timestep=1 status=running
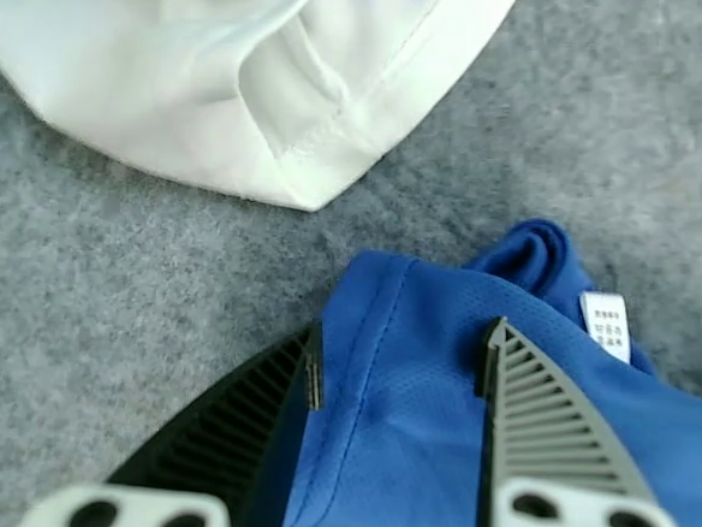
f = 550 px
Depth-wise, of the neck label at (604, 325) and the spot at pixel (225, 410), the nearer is the spot at pixel (225, 410).
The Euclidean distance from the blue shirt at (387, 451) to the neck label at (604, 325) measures 0.07 m.
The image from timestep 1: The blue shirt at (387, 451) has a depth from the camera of 0.14 m.
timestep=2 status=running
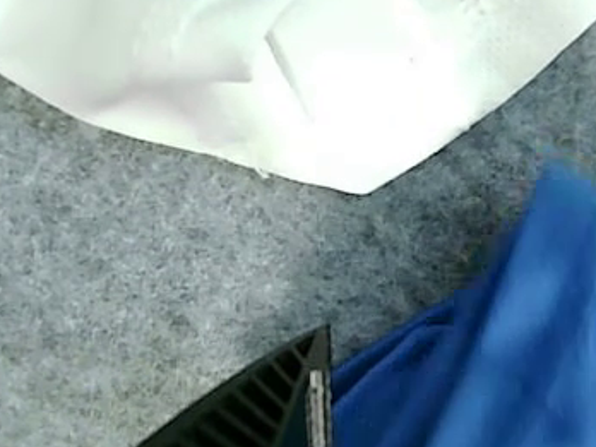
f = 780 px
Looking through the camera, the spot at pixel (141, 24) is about 0.11 m away.
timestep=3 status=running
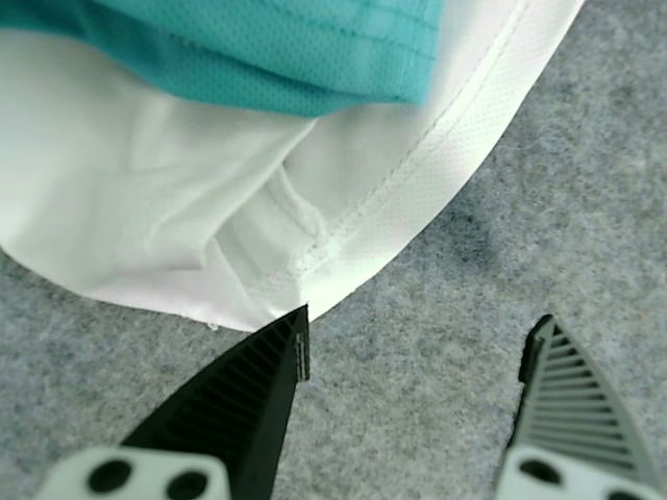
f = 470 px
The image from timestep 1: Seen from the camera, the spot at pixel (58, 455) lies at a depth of 0.15 m.
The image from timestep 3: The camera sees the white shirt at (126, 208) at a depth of 0.10 m.
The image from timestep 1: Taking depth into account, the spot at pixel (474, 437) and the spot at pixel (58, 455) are 0.11 m apart.
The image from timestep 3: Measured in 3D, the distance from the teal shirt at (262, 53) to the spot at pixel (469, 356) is 0.09 m.
